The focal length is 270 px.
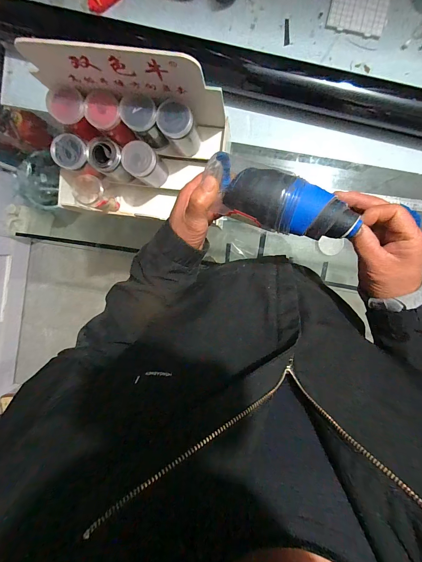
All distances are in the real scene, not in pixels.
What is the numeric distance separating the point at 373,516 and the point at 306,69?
918mm

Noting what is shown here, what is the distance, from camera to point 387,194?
690 millimetres

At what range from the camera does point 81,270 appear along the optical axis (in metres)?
1.626

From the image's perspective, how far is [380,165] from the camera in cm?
68.4

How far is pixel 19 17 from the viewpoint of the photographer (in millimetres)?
743

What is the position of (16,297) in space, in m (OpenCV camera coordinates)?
(-1.060, 0.086, 1.610)

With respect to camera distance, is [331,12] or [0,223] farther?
[0,223]

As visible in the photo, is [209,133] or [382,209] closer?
[382,209]

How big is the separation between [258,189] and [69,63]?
0.458 m

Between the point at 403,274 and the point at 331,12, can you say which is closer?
the point at 403,274

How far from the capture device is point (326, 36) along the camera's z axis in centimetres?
66.4

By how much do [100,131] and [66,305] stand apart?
128.3cm

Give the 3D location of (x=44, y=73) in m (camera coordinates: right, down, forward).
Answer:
(-0.311, -0.394, 0.532)

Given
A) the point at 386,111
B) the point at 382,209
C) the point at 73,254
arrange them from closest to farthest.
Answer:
the point at 382,209 → the point at 386,111 → the point at 73,254

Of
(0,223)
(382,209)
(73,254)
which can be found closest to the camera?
(382,209)

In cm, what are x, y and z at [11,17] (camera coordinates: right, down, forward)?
(-51.3, -68.8, 73.6)

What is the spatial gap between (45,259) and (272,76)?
1.536 m

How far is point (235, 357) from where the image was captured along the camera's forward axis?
24.4 cm

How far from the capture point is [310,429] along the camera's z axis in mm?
188

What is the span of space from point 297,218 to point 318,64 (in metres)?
0.675

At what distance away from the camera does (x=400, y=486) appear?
0.140 meters

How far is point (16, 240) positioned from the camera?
152.7cm

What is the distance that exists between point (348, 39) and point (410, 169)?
379 mm
